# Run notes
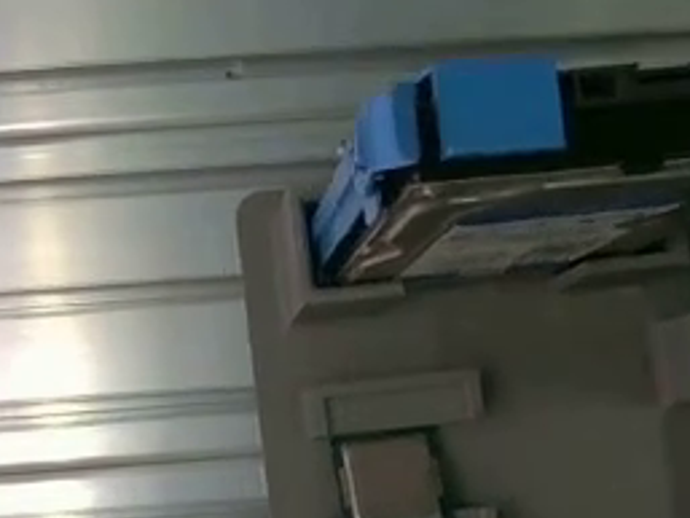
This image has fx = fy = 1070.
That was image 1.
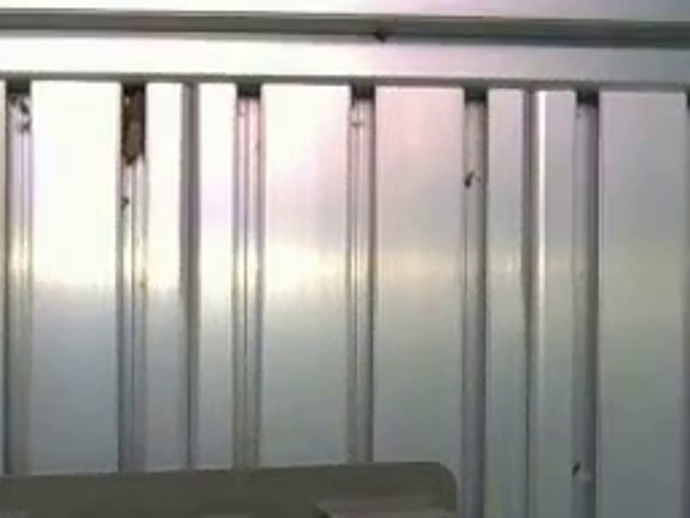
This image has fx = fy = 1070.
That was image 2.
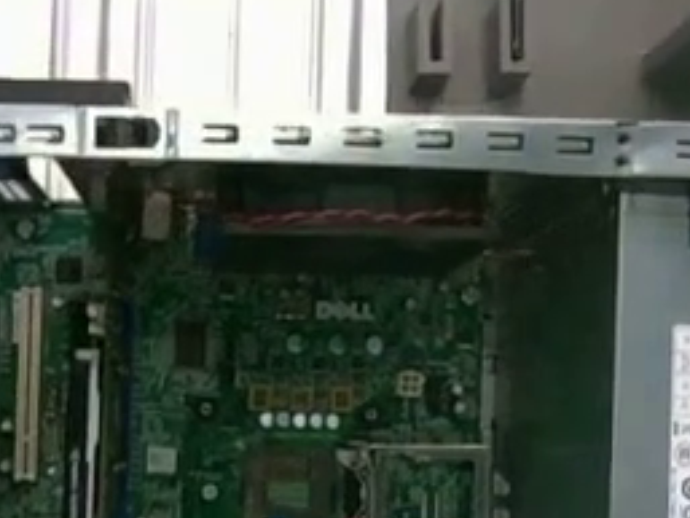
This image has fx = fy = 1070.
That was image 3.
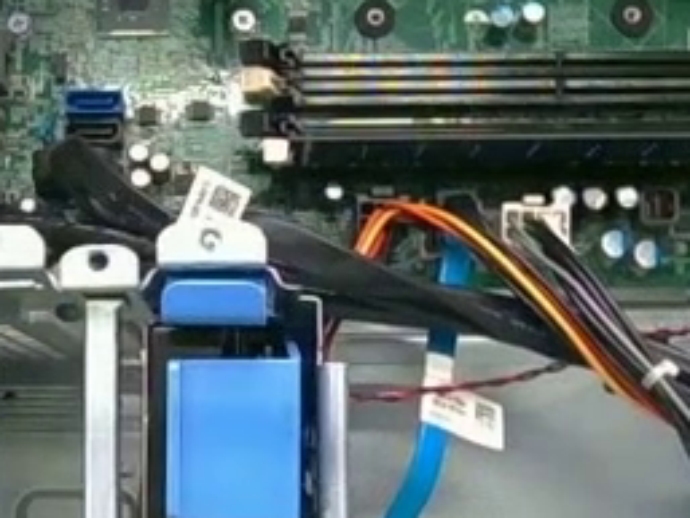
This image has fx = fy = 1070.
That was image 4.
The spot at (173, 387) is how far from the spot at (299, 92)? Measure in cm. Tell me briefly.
Roughly 16.4 centimetres.

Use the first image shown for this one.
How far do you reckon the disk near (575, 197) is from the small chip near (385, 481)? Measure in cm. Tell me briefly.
About 13.9 centimetres, straight-line.

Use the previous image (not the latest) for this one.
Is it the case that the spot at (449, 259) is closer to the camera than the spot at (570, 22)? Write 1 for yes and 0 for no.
1

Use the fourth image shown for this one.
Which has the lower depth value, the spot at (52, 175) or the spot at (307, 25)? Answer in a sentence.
The spot at (52, 175) is the nearer one.

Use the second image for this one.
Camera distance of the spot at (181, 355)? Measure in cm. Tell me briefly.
Estimated at 36.6 centimetres.

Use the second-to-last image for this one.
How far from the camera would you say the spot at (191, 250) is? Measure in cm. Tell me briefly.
About 48.4 centimetres from the camera.

